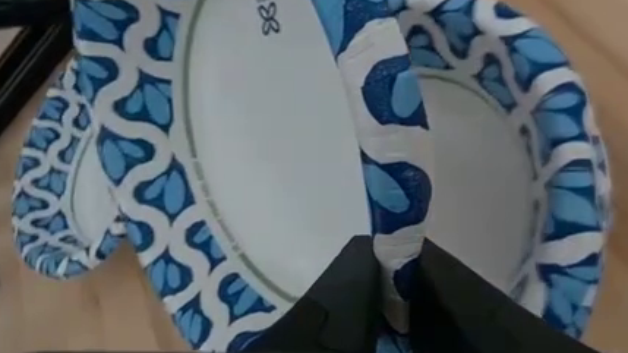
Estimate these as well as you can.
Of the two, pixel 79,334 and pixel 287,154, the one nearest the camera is pixel 287,154.
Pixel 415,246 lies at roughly 9 centimetres from the camera.
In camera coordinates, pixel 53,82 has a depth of 49 centimetres.
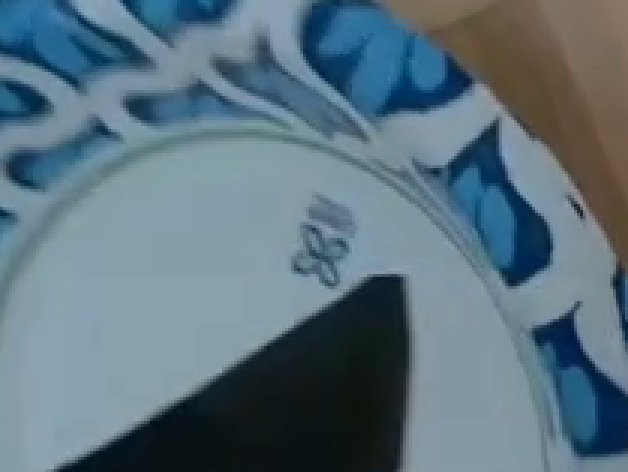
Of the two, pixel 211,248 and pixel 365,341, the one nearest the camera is pixel 365,341.
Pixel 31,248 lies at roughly 21 centimetres from the camera.
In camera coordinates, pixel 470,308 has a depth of 18 centimetres.
